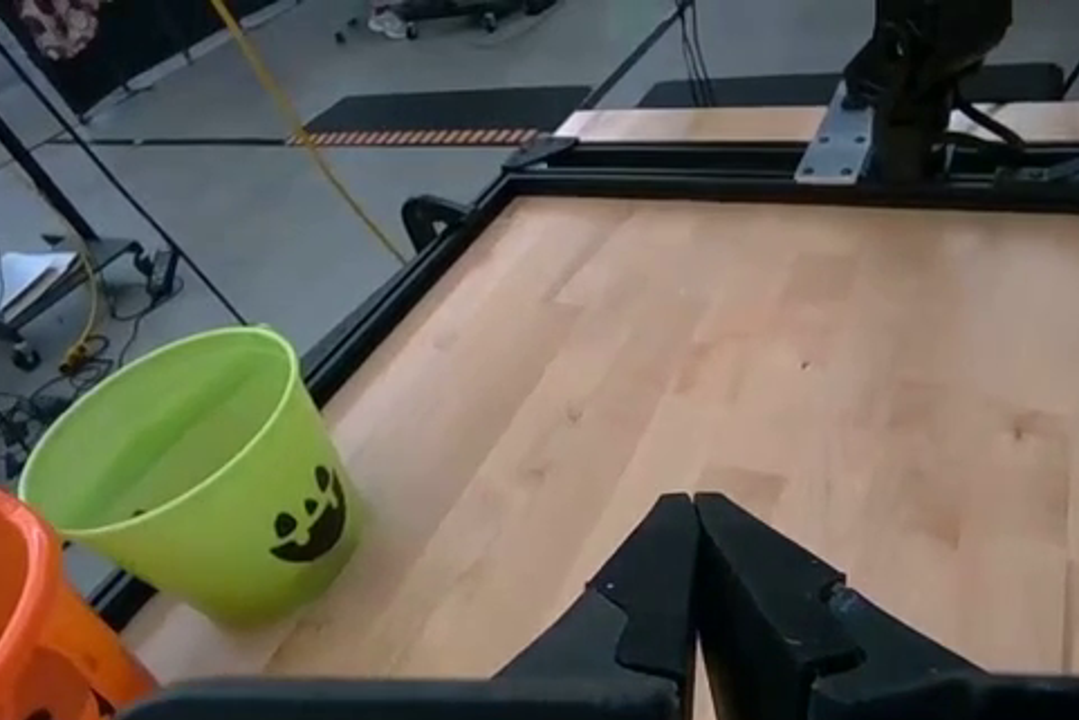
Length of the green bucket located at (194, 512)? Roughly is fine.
17 centimetres end to end.

